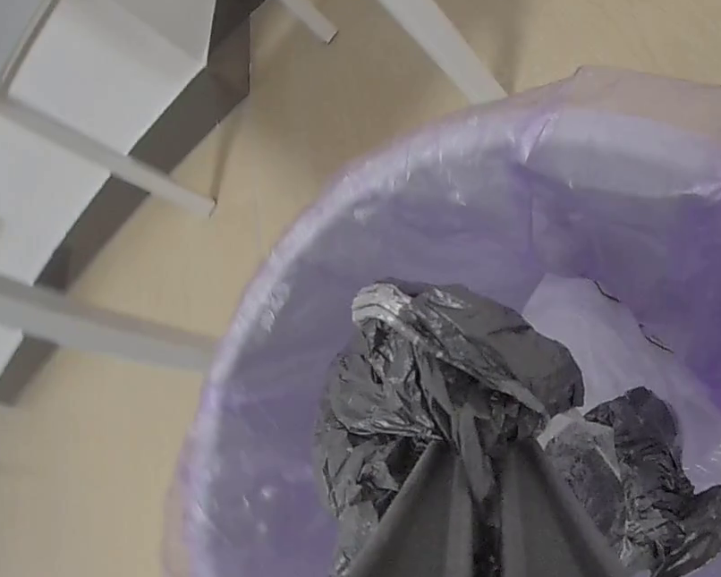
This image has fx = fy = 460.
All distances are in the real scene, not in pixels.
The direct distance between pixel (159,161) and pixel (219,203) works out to 23.8 cm.
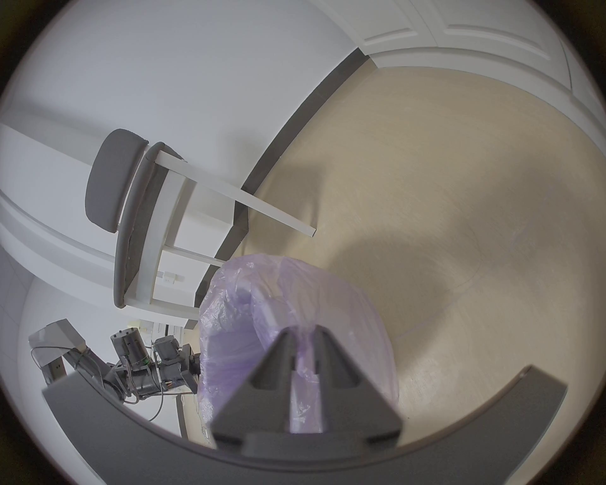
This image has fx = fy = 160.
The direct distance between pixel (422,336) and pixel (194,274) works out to 124.9 cm.
